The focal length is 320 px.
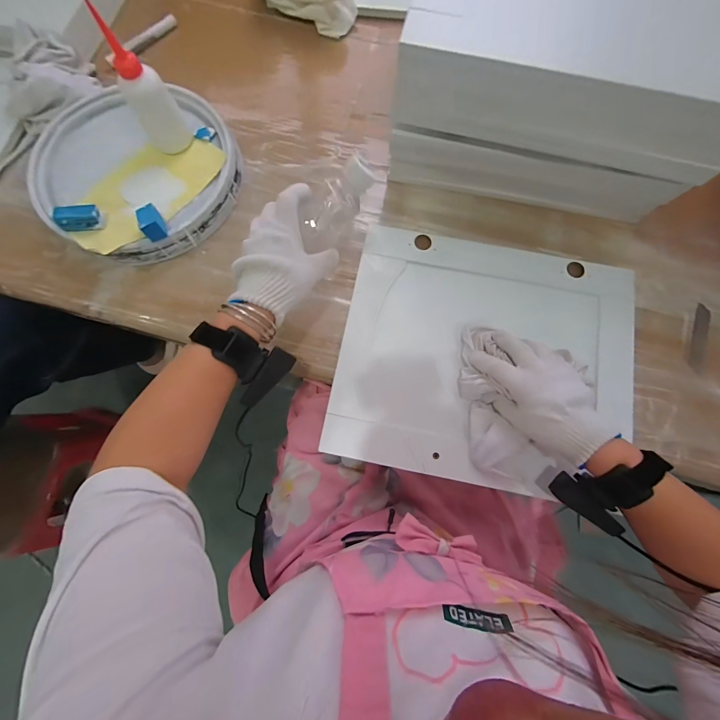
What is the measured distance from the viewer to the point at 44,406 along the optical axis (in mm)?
1258

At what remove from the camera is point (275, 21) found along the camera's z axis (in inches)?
23.10

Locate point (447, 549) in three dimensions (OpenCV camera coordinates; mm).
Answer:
(89, 194, 329)

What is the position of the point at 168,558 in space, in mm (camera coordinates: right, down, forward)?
(-129, 133, 215)

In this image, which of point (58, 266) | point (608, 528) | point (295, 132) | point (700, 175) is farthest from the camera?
point (295, 132)

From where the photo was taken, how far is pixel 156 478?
10.02 inches

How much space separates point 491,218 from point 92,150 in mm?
624

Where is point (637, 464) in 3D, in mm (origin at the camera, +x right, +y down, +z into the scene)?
(271, 102, 313)

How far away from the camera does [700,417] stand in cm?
42.5

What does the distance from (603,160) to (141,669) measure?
63.9cm

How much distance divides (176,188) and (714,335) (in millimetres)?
810

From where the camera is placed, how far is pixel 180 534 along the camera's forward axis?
9.14 inches

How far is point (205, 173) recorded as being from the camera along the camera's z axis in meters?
0.49

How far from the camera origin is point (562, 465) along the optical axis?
15.60 inches

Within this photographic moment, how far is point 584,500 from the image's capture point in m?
0.35

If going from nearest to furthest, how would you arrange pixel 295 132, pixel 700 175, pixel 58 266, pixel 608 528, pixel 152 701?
pixel 152 701
pixel 608 528
pixel 700 175
pixel 58 266
pixel 295 132

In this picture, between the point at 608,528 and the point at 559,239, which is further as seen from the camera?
the point at 559,239

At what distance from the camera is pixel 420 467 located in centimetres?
40.7

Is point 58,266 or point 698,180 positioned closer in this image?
point 698,180

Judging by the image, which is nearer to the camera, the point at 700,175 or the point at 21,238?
the point at 700,175

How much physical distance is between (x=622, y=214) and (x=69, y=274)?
816 millimetres

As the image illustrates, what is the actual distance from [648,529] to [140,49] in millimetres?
1009

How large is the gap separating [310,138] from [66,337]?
54.9 cm
